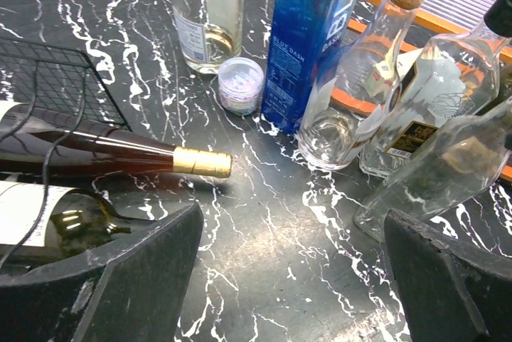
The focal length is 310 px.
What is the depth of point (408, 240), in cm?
11.8
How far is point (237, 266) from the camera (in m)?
0.352
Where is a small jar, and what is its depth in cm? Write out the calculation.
Pixel: (240, 75)
Edge pixels: (241, 57), (241, 115)
Apparent size = 115 − 57 = 58 px
Physical size ≈ 7.6 cm
Depth = focal length × physical size ÷ apparent size = 310 × 7.6 ÷ 58 = 40.6 cm
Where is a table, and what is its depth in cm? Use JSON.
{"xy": [291, 228], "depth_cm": 38.3}
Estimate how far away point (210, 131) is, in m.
0.420
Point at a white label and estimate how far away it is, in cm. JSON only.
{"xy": [20, 209], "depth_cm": 25.7}
